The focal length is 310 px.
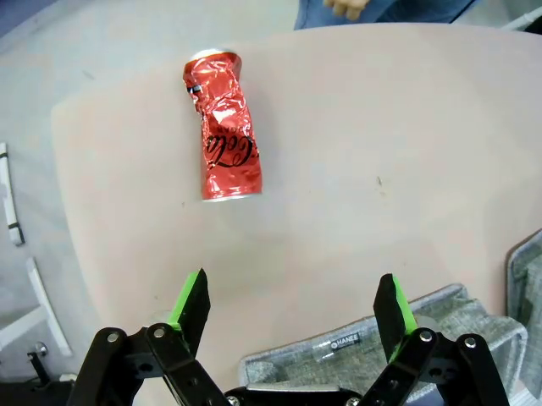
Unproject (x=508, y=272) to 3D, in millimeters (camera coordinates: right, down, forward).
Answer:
(311, 86, 310)

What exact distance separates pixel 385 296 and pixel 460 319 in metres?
0.21

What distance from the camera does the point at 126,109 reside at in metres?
0.28

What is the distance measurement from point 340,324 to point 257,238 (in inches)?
5.04

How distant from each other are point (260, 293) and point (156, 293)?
106 millimetres

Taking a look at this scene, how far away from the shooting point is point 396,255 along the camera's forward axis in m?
0.30

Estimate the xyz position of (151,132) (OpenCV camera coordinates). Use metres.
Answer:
(-0.118, -0.074, 0.281)

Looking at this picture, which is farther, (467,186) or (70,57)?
(70,57)

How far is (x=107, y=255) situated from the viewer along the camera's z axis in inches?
11.11

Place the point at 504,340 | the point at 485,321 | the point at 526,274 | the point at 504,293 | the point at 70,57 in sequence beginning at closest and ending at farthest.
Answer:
the point at 504,340
the point at 485,321
the point at 526,274
the point at 504,293
the point at 70,57

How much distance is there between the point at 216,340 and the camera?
0.29 m

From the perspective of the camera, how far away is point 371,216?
300 mm

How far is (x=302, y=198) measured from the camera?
0.29 meters

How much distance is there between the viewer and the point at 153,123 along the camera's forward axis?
280 millimetres

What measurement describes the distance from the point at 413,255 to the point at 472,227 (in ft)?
0.29

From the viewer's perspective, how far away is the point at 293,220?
0.965 ft

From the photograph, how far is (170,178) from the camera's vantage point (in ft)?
0.93

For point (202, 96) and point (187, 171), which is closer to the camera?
point (202, 96)

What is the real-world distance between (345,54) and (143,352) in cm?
31.5

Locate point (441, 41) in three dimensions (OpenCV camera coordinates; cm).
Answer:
(21.1, -20.6, 29.8)

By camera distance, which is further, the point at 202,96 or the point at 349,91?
the point at 349,91

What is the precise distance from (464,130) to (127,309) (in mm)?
427

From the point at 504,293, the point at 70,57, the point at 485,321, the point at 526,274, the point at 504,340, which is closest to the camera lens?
the point at 504,340
